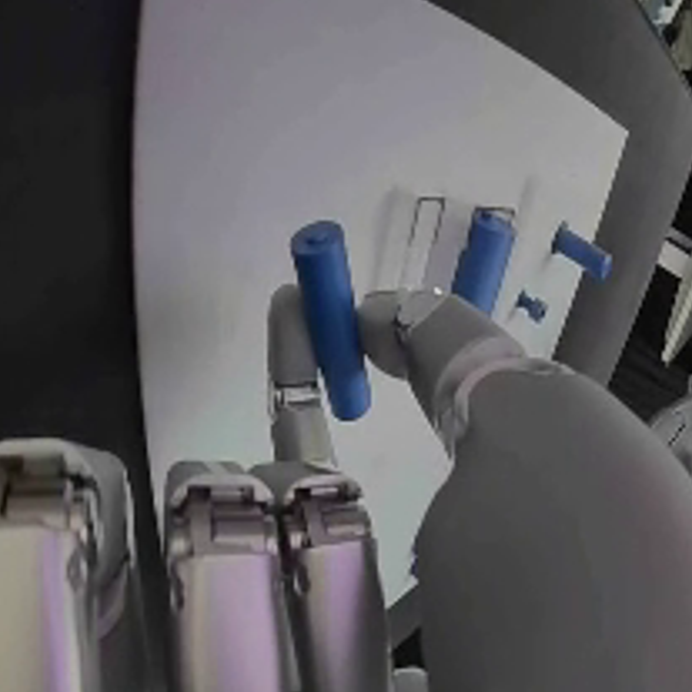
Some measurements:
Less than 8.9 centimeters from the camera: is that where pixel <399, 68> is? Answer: No
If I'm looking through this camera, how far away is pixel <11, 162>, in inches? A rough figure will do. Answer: 4 inches
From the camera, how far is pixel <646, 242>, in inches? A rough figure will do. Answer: 21 inches
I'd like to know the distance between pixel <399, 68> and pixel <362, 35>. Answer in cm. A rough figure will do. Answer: 2 centimeters
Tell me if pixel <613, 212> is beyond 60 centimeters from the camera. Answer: No
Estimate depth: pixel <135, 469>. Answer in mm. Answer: 165 millimeters
